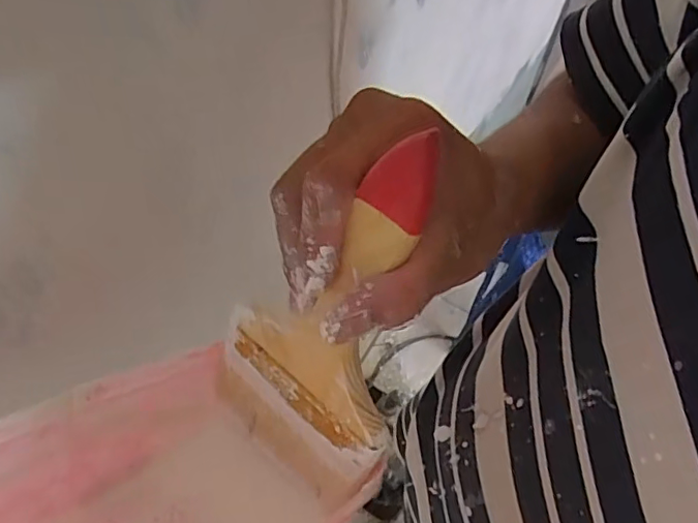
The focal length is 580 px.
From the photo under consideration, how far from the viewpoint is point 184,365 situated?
28.7 centimetres

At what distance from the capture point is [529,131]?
355 millimetres

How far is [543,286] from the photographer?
306mm

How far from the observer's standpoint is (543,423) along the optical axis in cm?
29.2

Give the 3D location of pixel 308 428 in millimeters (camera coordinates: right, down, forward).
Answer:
(-19, 78, 272)

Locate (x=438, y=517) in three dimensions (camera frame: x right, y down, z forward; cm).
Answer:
(6.1, 17.4, 39.7)

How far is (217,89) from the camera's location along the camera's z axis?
19.48 inches

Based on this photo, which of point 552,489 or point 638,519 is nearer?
point 638,519

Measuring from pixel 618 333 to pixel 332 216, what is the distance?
0.138m

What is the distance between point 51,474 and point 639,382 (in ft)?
0.813

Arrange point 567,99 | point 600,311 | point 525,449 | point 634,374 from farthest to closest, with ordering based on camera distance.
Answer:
point 567,99, point 525,449, point 600,311, point 634,374

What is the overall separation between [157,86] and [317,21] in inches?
5.49

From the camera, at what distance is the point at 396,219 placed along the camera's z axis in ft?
0.628

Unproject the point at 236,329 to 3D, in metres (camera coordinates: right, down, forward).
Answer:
(-0.054, 0.032, 0.278)

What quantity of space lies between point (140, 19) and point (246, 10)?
7.2 centimetres

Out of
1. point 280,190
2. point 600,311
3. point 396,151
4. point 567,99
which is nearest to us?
point 396,151

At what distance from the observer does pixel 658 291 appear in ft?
0.755

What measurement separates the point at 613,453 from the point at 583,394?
3.0 cm

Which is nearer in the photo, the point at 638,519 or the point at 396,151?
the point at 396,151

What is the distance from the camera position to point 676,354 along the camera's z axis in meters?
0.219

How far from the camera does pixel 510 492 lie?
1.013ft

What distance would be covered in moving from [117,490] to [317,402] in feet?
0.376
